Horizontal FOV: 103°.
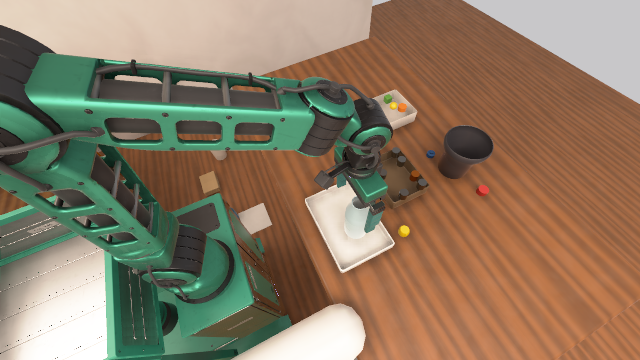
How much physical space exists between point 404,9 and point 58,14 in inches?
120.07

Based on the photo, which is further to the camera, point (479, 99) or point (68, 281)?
point (479, 99)

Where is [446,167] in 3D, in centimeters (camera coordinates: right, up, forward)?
(42.3, 4.2, 86.5)

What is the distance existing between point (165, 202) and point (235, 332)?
48.03 inches

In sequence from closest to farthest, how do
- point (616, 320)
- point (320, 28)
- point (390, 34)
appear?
point (616, 320) → point (320, 28) → point (390, 34)

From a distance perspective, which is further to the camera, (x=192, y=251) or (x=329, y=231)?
(x=329, y=231)

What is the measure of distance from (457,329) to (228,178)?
1643 millimetres

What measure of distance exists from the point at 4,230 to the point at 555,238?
5.053 ft

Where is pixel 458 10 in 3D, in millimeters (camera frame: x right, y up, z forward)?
(1551, 1899, 2896)

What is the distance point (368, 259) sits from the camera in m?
0.757

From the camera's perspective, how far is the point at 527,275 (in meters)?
0.721

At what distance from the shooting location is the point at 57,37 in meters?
1.468

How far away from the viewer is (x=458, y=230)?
798mm

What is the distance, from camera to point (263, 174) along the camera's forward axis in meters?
1.890

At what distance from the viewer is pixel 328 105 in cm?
31.5

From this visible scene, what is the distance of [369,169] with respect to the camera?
0.452 metres

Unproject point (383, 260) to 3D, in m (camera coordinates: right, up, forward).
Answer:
(0.188, -0.238, 0.764)

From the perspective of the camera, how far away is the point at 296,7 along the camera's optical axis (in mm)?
1913

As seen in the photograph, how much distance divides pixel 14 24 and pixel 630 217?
11.980ft

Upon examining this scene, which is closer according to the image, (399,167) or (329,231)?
(329,231)

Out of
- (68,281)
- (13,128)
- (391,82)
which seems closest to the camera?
(13,128)

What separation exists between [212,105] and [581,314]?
97.7 centimetres

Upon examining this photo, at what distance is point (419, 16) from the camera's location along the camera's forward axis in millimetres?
2877
